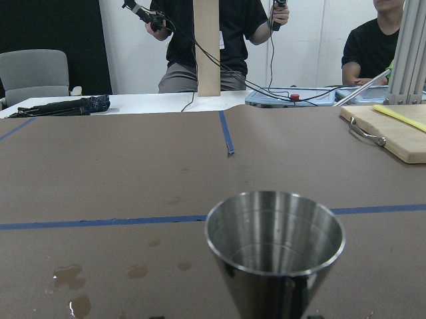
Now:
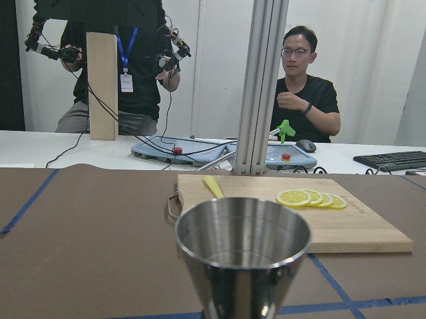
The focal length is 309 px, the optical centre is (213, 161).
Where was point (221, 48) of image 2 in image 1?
out of view
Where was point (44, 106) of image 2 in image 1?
[126, 75]
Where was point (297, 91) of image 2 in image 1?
[392, 32]
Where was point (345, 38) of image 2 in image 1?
out of view
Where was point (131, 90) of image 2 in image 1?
[222, 47]
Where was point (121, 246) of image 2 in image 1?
[341, 160]
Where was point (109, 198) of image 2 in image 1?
[290, 128]
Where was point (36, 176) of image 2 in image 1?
[209, 117]
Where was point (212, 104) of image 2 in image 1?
[286, 59]
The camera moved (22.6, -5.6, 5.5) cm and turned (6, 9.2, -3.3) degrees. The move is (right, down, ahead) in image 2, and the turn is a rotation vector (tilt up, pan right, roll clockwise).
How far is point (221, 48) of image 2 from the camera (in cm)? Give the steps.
In image 1: out of view, so can't triangulate
Estimated depth ≈ 242.3 cm
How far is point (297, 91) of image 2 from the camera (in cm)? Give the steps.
In image 1: (392, 32)
Lens distortion: small
Without the rotation = (392, 32) rotated by (-6, -9.2, 3.3) degrees = (332, 84)
Parallax in x = 332 − 297 = 35 px
Pixels from centre = 332 − 213 = 119 px
Depth = (focal length × move right − pixels from centre × move ahead) / parallax = (309 × 22.6 − 119 × 5.5) / 35 = (6983.4 − 654.5) / 35 = 6328.9 / 35 = 180.8 cm
